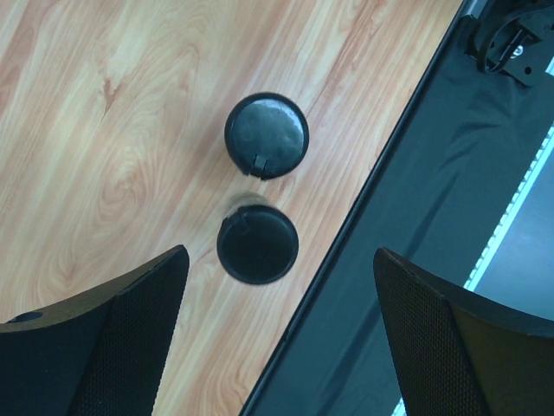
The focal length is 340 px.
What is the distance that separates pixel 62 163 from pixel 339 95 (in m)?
0.21

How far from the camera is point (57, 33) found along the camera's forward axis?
0.23 m

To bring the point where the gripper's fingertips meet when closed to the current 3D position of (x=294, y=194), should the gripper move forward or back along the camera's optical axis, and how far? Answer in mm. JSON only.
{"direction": "forward", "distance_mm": 122}

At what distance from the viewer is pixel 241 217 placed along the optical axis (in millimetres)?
163

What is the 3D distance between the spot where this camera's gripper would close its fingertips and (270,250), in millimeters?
18

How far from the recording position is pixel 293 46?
0.840 ft

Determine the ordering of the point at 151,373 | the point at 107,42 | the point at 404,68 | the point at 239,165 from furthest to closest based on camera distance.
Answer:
1. the point at 404,68
2. the point at 107,42
3. the point at 239,165
4. the point at 151,373

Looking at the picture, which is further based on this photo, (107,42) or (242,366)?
(242,366)

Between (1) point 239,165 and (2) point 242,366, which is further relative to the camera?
(2) point 242,366

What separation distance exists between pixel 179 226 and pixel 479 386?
0.23 m

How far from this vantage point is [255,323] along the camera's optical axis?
11.06 inches

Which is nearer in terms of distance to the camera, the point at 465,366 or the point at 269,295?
the point at 465,366

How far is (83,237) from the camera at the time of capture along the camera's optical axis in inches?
9.92

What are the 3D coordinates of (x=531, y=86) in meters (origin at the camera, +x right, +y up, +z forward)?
(0.208, 0.104, 0.280)

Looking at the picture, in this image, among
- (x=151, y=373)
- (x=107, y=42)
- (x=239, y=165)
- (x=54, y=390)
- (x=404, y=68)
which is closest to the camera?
(x=54, y=390)

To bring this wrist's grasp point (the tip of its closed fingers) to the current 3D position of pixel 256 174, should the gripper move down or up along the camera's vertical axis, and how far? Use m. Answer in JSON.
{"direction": "up", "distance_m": 0.038}

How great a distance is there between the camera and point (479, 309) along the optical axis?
0.08 m

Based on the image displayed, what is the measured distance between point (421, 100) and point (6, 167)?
31.9cm

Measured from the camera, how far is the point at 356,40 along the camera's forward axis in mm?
262

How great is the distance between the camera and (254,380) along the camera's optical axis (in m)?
0.29

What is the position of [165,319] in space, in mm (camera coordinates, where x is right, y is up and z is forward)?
(-43, -39, 122)

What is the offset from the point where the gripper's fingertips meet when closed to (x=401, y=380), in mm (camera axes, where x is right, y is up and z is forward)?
(43, -39, -32)

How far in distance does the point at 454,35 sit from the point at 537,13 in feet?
0.20

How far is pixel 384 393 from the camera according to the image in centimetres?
30.0

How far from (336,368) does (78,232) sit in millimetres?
237

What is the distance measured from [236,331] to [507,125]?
0.29 metres

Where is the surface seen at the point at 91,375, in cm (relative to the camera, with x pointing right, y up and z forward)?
(-4.3, -3.7, 7.6)
